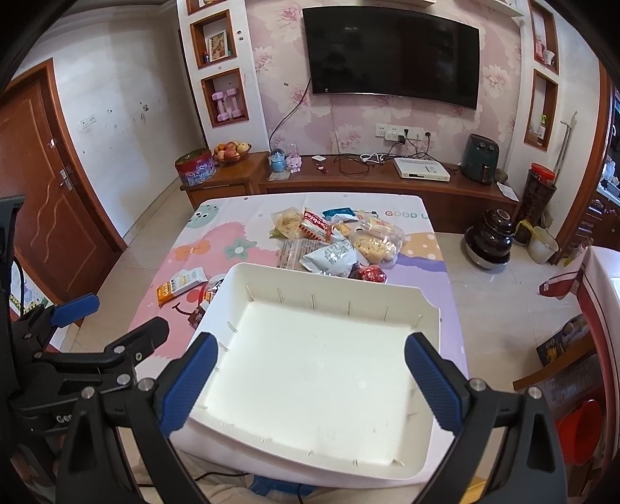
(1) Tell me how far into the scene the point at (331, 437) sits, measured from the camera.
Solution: ~0.256 m
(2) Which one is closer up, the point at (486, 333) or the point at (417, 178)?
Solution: the point at (486, 333)
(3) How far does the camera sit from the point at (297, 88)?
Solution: ~1.202 m
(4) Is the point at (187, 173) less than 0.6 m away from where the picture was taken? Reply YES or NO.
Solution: NO
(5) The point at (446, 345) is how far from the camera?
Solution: ~0.322 m
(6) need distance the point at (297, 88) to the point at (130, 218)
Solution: ~1.948 m
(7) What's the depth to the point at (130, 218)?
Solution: ~1.837 m
